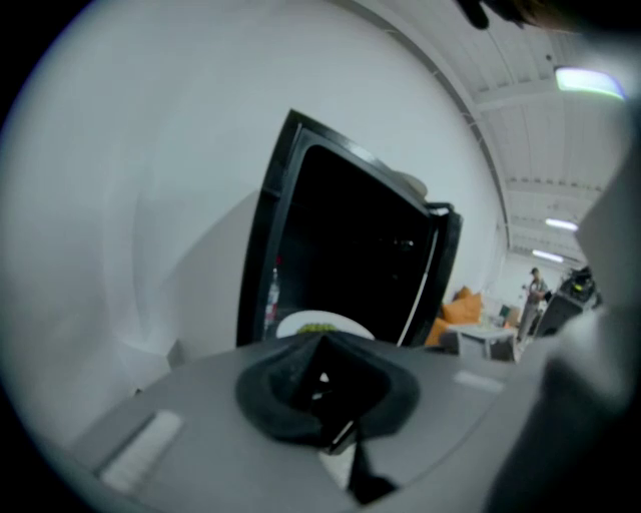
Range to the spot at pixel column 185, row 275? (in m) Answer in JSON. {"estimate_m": 0.39}
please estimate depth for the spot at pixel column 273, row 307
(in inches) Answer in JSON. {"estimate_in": 17}
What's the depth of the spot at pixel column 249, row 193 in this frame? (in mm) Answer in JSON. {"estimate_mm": 439}
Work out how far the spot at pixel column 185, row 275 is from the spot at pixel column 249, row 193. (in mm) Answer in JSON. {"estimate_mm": 339}
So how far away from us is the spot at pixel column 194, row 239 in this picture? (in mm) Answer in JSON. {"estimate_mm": 388}
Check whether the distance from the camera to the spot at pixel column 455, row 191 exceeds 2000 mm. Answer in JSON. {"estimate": false}
